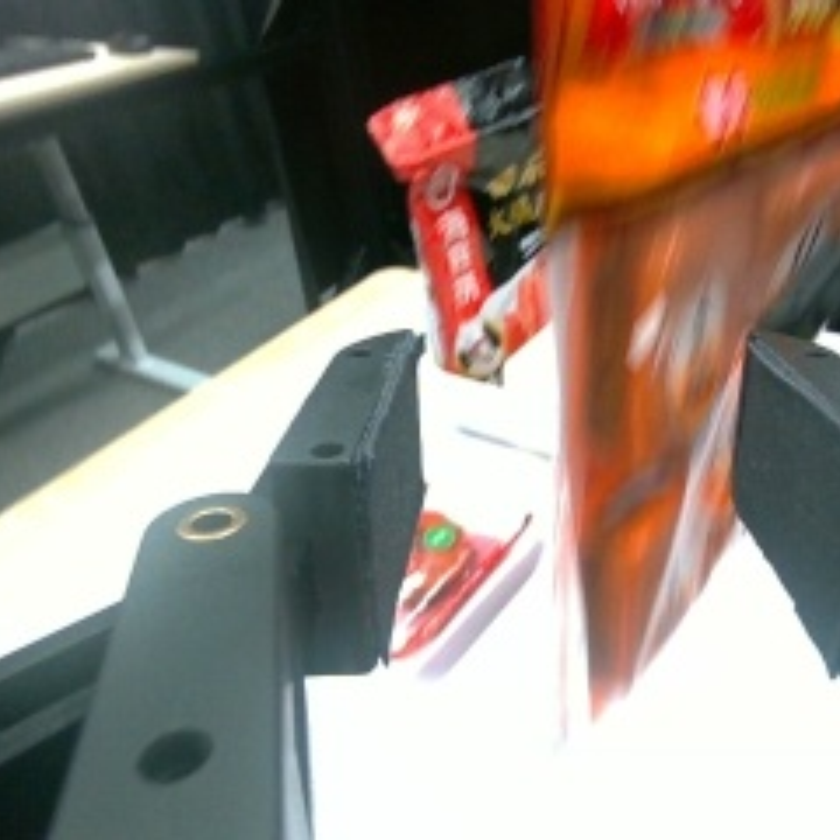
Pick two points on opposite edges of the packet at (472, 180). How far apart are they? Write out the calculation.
Actual size ≈ 16.3 cm
Endpoints: (445, 87), (520, 345)
Size in pixels = √((520 − 445)² + (345 − 87)²) = 269 px
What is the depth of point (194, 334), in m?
2.076
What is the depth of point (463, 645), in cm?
37.8
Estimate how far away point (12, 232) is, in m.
1.977
